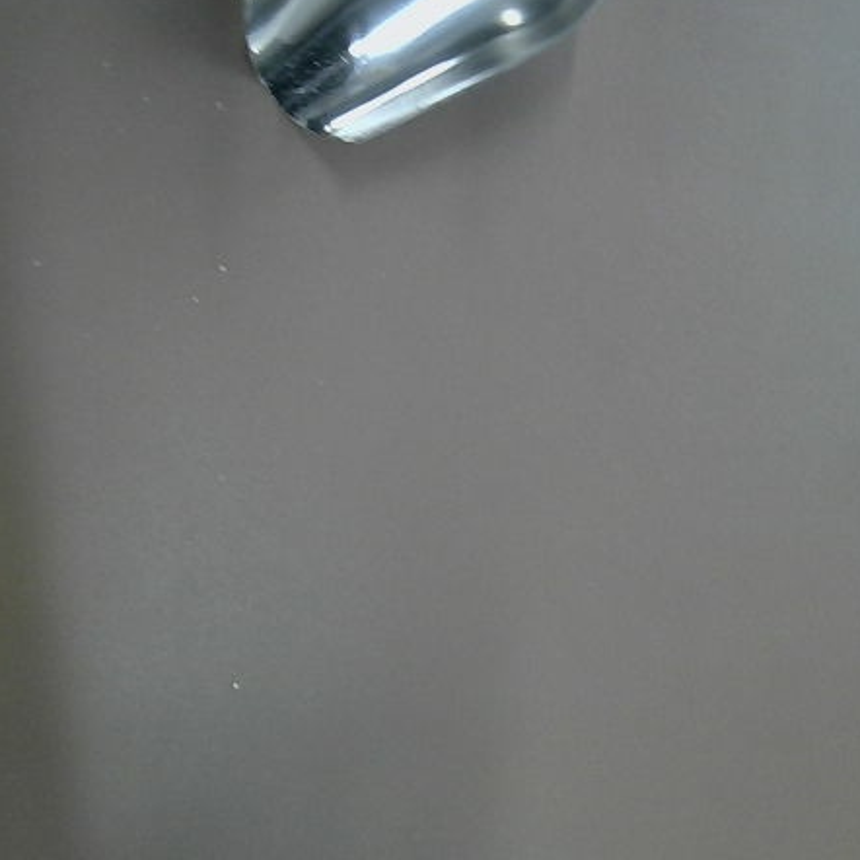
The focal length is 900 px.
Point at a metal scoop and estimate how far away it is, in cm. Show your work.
Position in the image: (374, 22)
Opposite edges: (246, 34), (561, 34)
Apparent span = 561 - 246 = 315 px
Real span ≈ 11.8 cm
Distance from the camera = focal length * real span / apparent span = 900 * 11.8 / 315 = 33.7 cm
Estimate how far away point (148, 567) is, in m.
0.37
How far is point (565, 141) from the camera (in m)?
0.36
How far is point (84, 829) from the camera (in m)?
0.39
